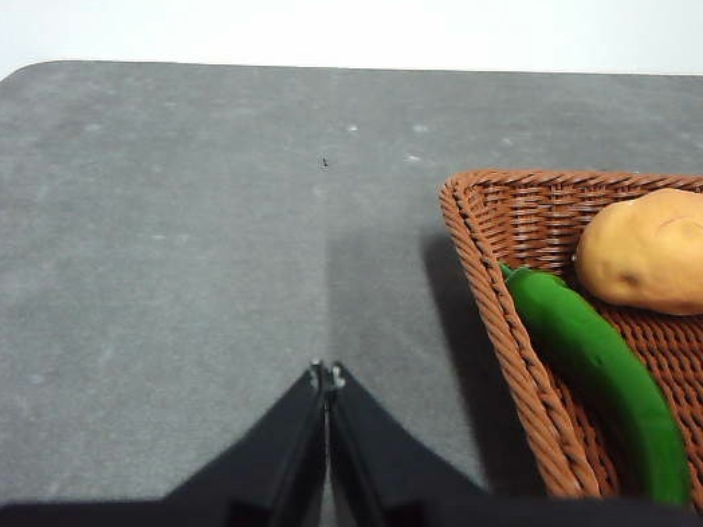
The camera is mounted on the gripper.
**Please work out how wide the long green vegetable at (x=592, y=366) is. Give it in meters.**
About 0.031 m.

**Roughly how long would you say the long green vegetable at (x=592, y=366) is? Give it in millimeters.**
I'd put the long green vegetable at (x=592, y=366) at 125 mm.

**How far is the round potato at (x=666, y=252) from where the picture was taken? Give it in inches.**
11.7 in or so.

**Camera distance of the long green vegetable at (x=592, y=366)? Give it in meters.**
It's roughly 0.259 m from the lens.

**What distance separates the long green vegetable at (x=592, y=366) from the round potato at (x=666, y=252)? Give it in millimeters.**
Close to 80 mm.

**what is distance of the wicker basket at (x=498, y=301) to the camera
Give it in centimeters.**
Estimated at 25.5 cm.

